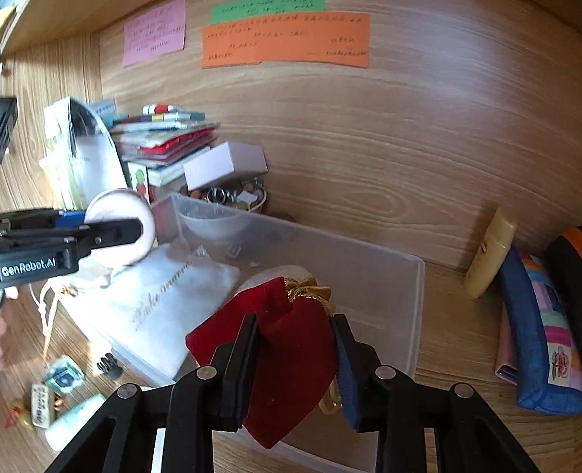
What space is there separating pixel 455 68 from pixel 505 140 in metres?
0.09

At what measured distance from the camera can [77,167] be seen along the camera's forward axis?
0.931 feet

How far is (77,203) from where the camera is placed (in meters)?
0.30

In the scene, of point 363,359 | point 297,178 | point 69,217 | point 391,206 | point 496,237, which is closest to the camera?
point 363,359

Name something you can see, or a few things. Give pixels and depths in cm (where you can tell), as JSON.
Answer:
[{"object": "white drawstring bag", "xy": [158, 299], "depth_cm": 16.5}, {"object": "red velvet pouch", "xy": [291, 359], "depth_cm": 9.9}, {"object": "bin", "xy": [403, 316]}]

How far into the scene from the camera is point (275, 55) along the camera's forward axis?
0.25 meters

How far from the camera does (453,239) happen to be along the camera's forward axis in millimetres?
274

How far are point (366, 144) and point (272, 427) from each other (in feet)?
0.88

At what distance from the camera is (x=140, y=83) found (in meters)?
0.32

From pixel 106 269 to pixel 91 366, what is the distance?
95 mm

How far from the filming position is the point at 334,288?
0.23m

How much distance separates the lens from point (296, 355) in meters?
0.10

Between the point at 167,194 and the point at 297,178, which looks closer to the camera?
the point at 167,194

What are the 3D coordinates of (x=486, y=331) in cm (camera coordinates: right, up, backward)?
(20.3, -9.4, -20.5)

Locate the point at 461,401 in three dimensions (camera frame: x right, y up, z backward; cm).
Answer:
(4.9, -4.6, -5.3)

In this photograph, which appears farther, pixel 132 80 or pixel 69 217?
pixel 132 80

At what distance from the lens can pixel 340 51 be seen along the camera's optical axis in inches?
8.76

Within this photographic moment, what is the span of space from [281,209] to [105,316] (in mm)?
250
